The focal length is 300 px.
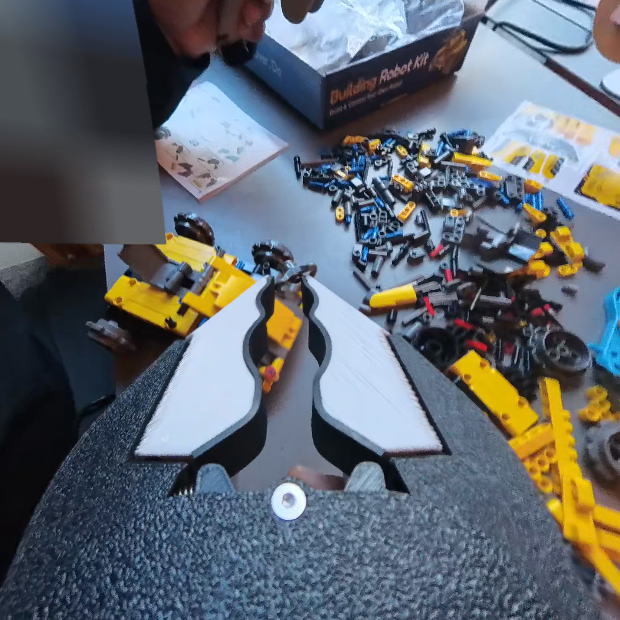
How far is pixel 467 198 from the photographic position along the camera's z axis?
299 millimetres

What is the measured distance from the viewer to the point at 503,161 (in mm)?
333

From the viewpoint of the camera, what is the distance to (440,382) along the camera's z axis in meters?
0.083

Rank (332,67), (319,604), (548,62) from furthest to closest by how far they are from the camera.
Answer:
(548,62)
(332,67)
(319,604)

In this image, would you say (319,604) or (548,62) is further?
(548,62)

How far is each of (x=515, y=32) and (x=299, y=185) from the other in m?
0.436

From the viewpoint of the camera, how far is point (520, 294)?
251 mm

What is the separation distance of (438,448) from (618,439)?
21.6 cm

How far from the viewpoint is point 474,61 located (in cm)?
42.3

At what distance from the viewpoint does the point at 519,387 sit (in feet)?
0.723

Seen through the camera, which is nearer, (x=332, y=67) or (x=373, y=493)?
(x=373, y=493)

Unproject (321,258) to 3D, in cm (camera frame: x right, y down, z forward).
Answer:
(0.8, -4.8, 27.6)

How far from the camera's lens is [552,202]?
308 mm

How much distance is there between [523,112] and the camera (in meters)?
0.371

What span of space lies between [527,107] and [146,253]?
45.8 cm

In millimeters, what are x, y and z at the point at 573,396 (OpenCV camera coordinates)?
(183, 61, 222)

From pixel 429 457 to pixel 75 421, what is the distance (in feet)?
1.165
